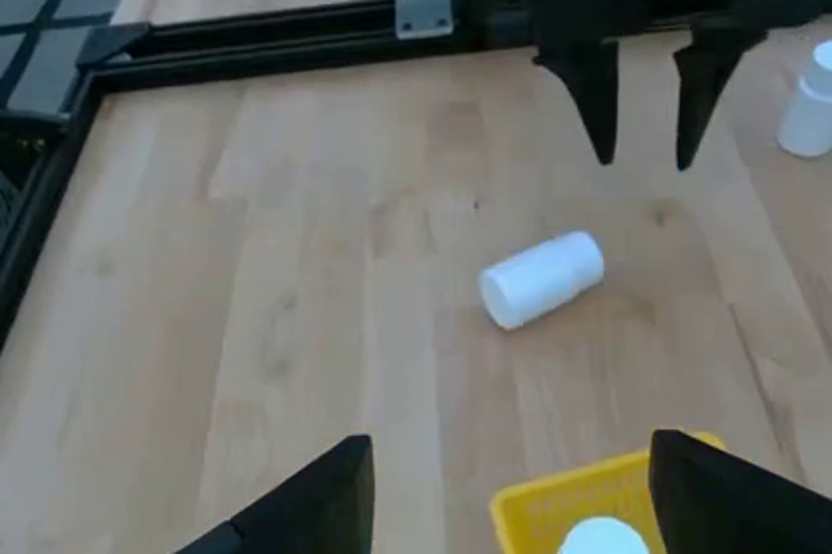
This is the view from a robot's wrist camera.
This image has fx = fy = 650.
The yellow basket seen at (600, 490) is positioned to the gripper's right.
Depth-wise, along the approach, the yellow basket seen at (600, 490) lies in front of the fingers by 7.9 inches.
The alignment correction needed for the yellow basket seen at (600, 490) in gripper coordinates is 2.8 inches right and 5.4 inches down.
